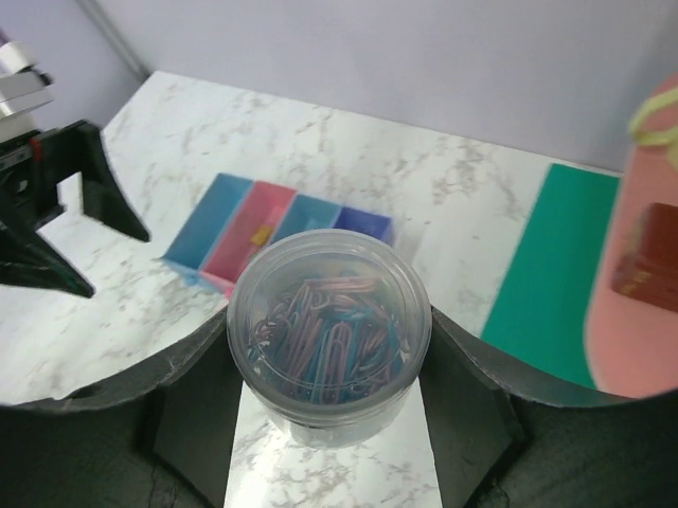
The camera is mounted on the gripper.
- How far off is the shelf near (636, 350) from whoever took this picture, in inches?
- 12 inches
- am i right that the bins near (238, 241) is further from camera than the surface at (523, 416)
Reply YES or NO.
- YES
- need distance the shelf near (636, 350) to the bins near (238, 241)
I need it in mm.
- 498 millimeters
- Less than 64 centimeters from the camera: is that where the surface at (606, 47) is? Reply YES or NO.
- YES
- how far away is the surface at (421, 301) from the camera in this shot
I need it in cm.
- 13 centimeters
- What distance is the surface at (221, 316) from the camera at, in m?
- 0.13 meters
